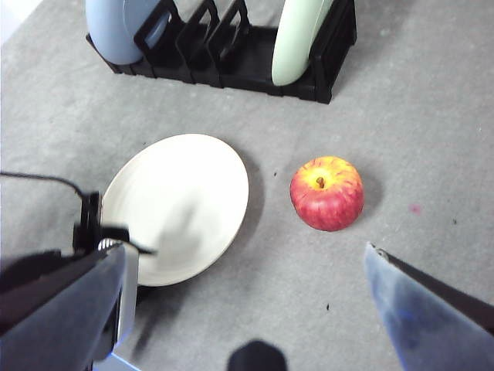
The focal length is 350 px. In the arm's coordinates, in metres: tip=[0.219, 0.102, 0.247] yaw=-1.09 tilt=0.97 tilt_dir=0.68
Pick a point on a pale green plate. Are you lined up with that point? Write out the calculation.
Pale green plate: pixel (297, 38)
Going straight down, the gripper lands at: (320, 345)
Offset right in the image ≈ 0.019 m, after correcting for the viewing angle (in raw pixels, the point is left of the landing spot)
Offset up in the image ≈ 0.263 m
Image right, in the arm's axes = (cos(yaw), sin(yaw)) = (cos(-1.09), sin(-1.09)) = (0.462, -0.887)
Image up, in the arm's axes = (-sin(yaw), cos(yaw)) = (0.887, 0.462)
Move = offset right × image right + offset up × image up = 0.019 × (0.462, -0.887) + 0.263 × (0.887, 0.462) = (0.242, 0.105) m
New position = tip + move = (0.219, 0.102) + (0.242, 0.105) = (0.461, 0.207) m
Distance to move = √(0.242² + 0.105²) = 0.264 m
Lined up (within 0.02 m)? 0.264 ≥ 0.02, so no
